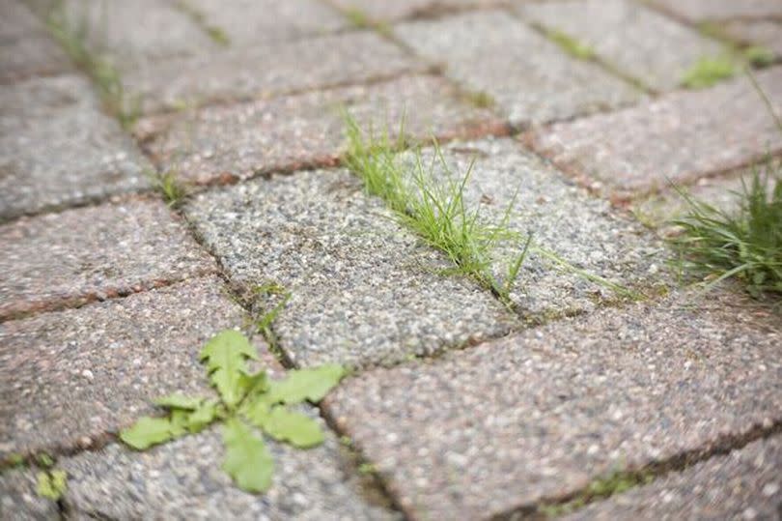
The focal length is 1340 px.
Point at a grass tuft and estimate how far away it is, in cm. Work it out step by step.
Position in the image: (709, 72)
Edge pixels: (682, 81), (733, 64)
Size in the image = √((733 - 682)² + (81 - 64)²) = 54 px
Physical size ≈ 3.6 cm
Depth = focal length · physical size / size in the image = 1340 · 3.6 / 54 = 89.3 cm
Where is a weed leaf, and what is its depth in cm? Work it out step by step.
Position in the image: (305, 385)
Edge pixels: (266, 398), (345, 371)
Size in the image = √((345 - 266)² + (398 - 371)²) = 83 px
Physical size ≈ 3.8 cm
Depth = focal length · physical size / size in the image = 1340 · 3.8 / 83 = 61.3 cm
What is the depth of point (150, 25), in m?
1.004
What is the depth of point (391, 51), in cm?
94.5
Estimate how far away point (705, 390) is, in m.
0.616
